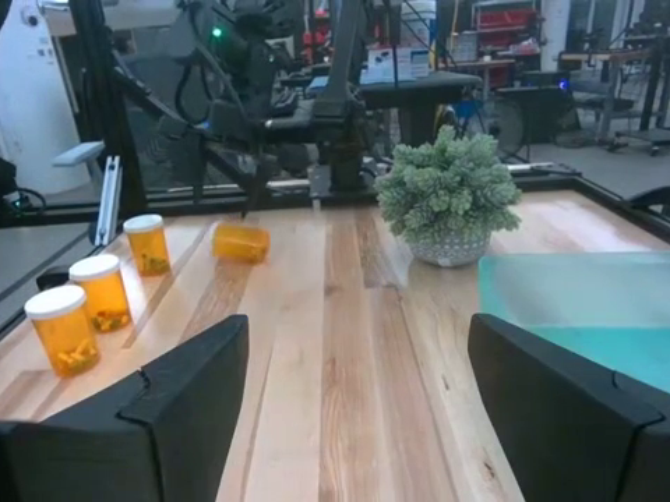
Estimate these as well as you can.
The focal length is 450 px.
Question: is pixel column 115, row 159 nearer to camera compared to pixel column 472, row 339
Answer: no

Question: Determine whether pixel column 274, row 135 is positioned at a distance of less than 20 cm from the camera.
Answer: no

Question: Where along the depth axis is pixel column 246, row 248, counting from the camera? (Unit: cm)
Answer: approximately 56.6 cm

